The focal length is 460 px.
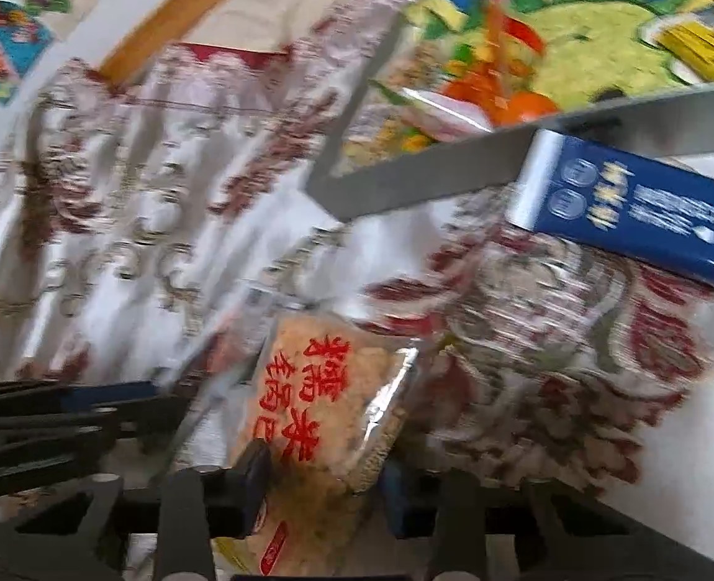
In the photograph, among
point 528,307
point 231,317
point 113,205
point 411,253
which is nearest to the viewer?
point 528,307

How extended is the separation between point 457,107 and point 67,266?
424mm

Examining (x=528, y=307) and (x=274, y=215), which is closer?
(x=528, y=307)

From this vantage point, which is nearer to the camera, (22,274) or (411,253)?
(411,253)

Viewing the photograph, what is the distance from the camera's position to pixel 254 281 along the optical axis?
29.9 centimetres

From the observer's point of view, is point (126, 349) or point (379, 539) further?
point (126, 349)

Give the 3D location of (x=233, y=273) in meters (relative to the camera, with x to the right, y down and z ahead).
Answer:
(-0.083, -0.012, 0.308)

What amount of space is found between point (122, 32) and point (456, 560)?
833 mm

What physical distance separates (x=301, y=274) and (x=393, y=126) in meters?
0.110

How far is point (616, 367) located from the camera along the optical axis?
0.443ft

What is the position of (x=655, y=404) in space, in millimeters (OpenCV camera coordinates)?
(97, 34, 124)

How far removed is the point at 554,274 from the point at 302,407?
0.329 ft

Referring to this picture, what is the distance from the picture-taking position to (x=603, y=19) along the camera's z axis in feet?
0.788

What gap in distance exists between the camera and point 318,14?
472 mm

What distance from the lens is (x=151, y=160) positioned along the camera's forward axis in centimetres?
47.8

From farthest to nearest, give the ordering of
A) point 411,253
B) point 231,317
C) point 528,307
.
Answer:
point 231,317 > point 411,253 > point 528,307

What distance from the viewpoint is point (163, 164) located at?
1.492ft

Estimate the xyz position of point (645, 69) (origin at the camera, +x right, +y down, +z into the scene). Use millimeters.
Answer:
(156, -122, 194)

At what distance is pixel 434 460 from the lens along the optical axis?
0.161 m

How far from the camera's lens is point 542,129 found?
0.591 ft

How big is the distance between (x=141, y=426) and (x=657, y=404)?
0.705ft

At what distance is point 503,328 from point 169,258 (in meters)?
0.304

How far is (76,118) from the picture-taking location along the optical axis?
1.710 feet
